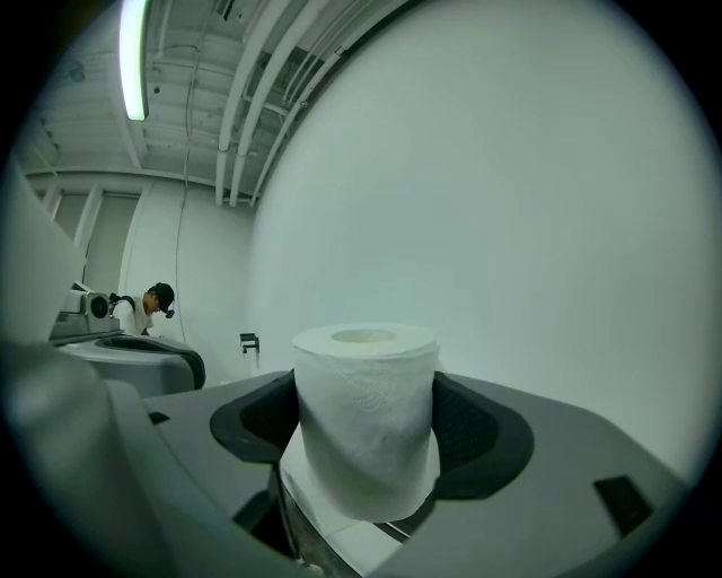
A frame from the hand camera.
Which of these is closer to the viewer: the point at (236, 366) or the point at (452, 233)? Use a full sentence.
Of the point at (236, 366) and the point at (452, 233), nearest the camera position is the point at (452, 233).

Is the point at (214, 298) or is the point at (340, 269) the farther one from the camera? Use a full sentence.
Of the point at (214, 298) and the point at (340, 269), the one farther from the camera is the point at (214, 298).

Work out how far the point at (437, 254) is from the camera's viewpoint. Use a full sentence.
The point at (437, 254) appears at a camera distance of 19.4 centimetres.

